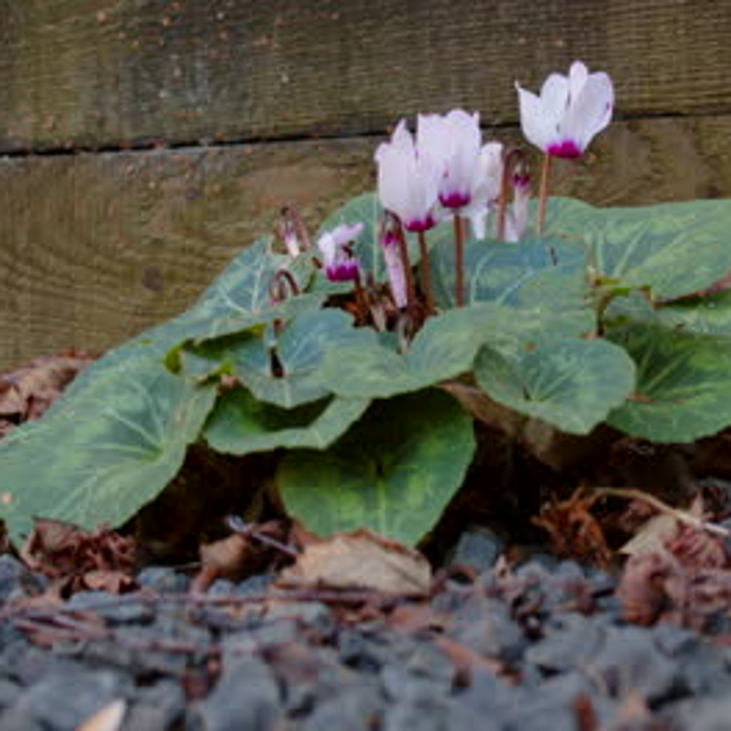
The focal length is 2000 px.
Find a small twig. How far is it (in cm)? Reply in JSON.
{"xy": [125, 602], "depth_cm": 41.7}
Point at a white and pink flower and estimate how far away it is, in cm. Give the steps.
Location: (408, 181)
Endpoints: (400, 120), (422, 228)
Apparent span = √((422 − 400)² + (228 − 120)²) = 110 px
Real span ≈ 2.5 cm
Depth = focal length × real span ÷ apparent span = 2000 × 2.5 ÷ 110 = 45.5 cm
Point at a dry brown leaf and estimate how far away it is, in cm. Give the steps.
Location: (361, 566)
Endpoints: (292, 566), (430, 569)
Apparent span = √((430 − 292)² + (569 − 566)²) = 138 px
Real span ≈ 2.9 cm
Depth = focal length × real span ÷ apparent span = 2000 × 2.9 ÷ 138 = 42.0 cm
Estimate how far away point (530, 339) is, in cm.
46.5
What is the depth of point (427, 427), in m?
0.457
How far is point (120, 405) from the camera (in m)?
0.490
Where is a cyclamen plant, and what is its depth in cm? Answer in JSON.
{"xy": [422, 344], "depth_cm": 45.8}
